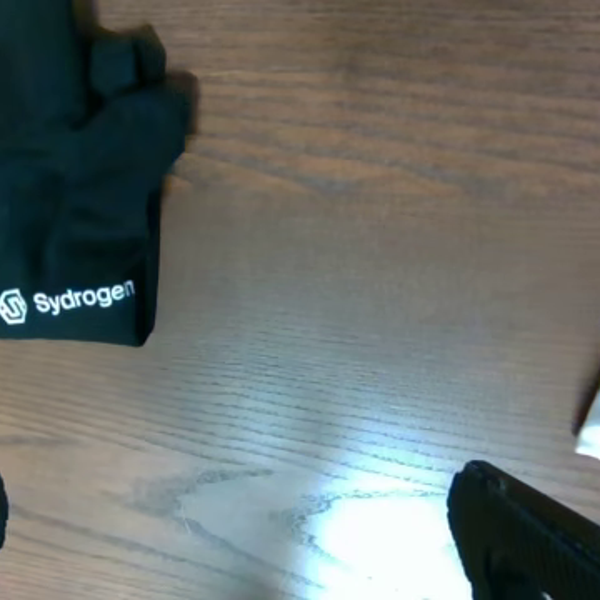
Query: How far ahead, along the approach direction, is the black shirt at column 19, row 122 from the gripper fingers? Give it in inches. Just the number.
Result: 10.2
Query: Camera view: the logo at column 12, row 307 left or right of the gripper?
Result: left
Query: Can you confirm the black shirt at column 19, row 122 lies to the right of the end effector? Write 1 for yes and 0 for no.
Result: 0
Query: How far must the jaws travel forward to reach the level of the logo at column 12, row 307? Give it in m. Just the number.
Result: 0.225
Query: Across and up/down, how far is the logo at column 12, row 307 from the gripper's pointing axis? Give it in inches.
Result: left: 5.2 / down: 3.1
